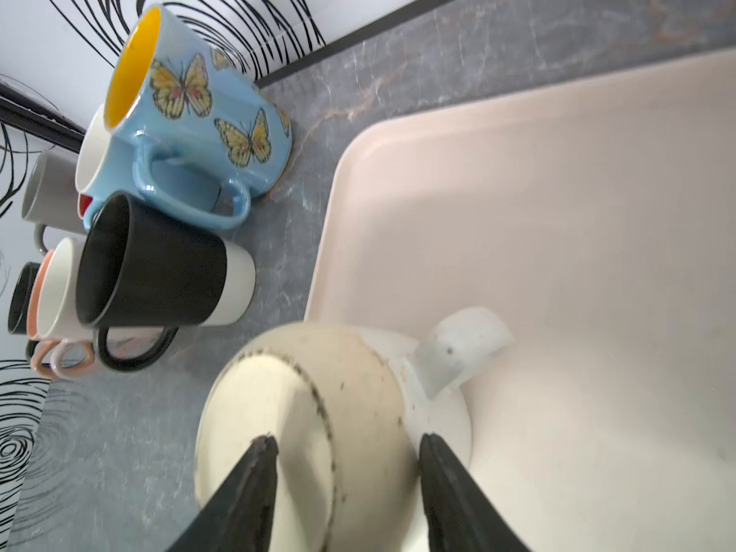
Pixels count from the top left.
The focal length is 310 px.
> Say the depth of the handle at [459, 348]. [inches] Just the number.
4.1
> Let me know the depth of the spot at [158, 333]. [inches] Just the number.
9.8
> Which of the two, the spot at [121, 221] or the spot at [113, 43], is further from the camera?
spot at [113, 43]
